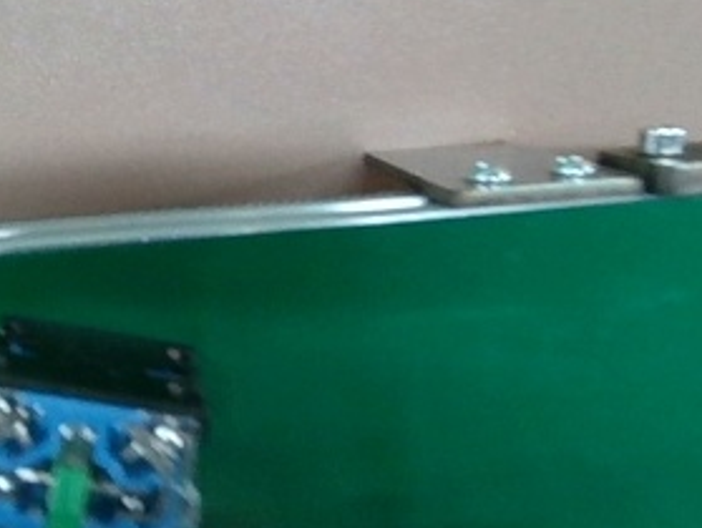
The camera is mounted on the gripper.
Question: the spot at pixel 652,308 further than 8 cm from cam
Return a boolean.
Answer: true

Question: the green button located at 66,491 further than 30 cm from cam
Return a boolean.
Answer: false

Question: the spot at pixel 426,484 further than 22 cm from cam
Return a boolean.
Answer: false

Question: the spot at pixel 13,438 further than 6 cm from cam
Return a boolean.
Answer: true

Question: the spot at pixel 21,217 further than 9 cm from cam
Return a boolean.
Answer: true

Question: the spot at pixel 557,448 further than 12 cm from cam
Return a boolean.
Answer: true

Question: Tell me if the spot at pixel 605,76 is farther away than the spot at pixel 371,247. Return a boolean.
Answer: true

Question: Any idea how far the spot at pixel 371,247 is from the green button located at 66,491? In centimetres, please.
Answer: 6

